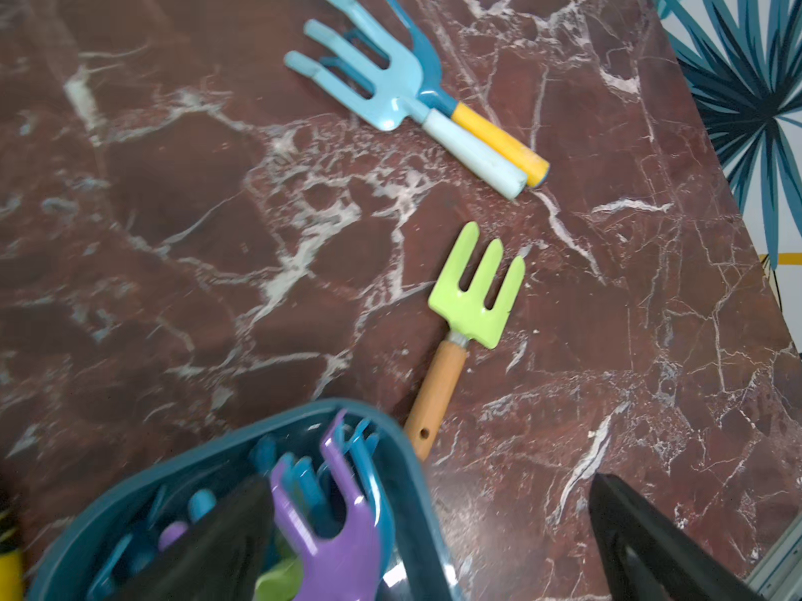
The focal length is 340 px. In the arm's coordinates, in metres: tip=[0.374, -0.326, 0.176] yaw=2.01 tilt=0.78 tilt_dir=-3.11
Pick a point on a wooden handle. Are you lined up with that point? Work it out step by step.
Wooden handle: pixel (422, 424)
Spot straight below the gripper: (361, 436)
Gap right in the image ≈ 0.046 m
Gap up in the image ≈ 0.002 m
Image right, in the arm's axes = (cos(yaw), sin(yaw)) = (cos(2.01), sin(2.01)) = (-0.425, 0.905)
Image up, in the arm's axes = (-sin(yaw), cos(yaw)) = (-0.905, -0.425)
Move = gap right * image right + gap up * image up = 0.046 * (-0.425, 0.905) + 0.002 * (-0.905, -0.425) = (-0.021, 0.041) m
New position = tip + move = (0.374, -0.326) + (-0.021, 0.041) = (0.353, -0.285) m
Length of the move = sqrt((-0.021)^2 + 0.041^2) = 0.046 m
Lined up (within 0.02 m)? 0.046 >= 0.02, so no
